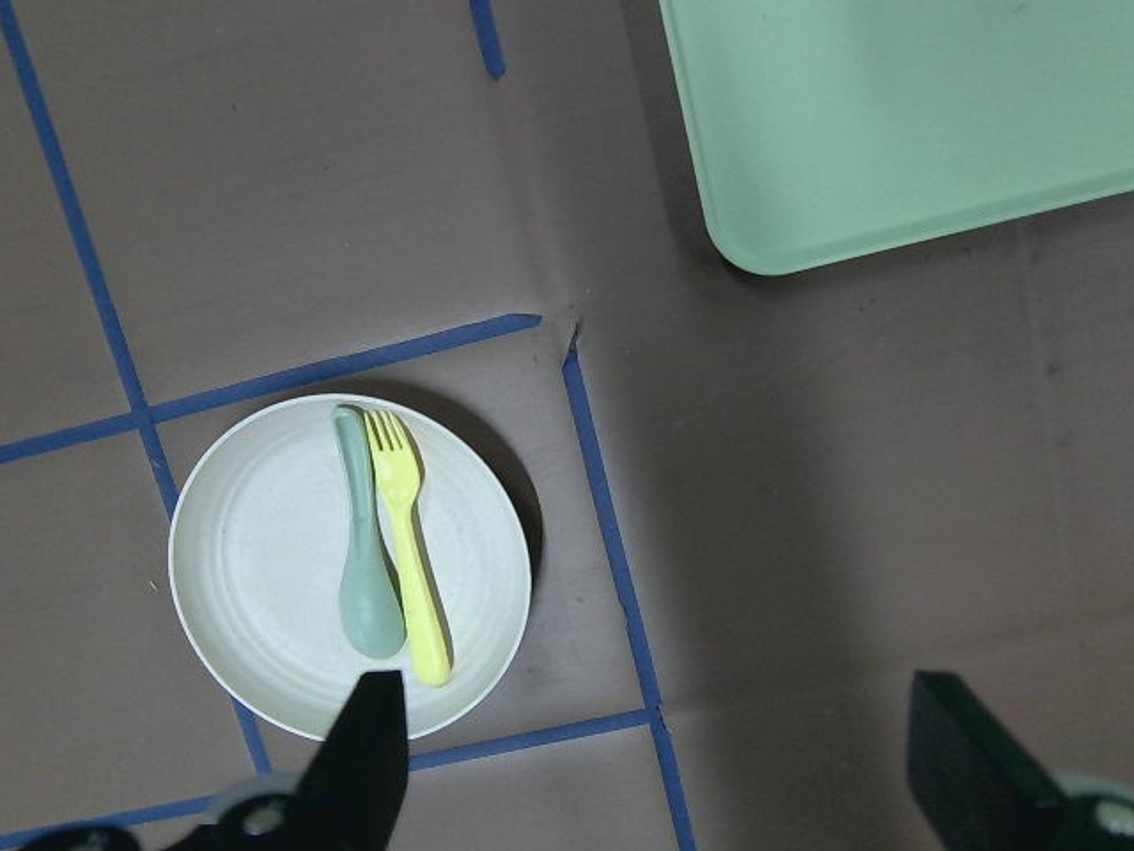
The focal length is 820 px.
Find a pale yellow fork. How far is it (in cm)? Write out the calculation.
Location: (396, 461)
Opposite edges: (385, 412), (435, 684)
Span in pixels = √((435 - 385)² + (684 - 412)²) = 277 px
Real span ≈ 15.9 cm
Distance = focal length × real span / span in pixels = 820 × 15.9 / 277 = 47.1 cm
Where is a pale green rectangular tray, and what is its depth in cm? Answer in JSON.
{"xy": [856, 128], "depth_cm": 40.9}
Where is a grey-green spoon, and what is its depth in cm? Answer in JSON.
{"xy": [372, 619], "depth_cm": 46.6}
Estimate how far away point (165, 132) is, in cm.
42.7
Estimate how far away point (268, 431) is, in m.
0.441
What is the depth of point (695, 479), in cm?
44.9
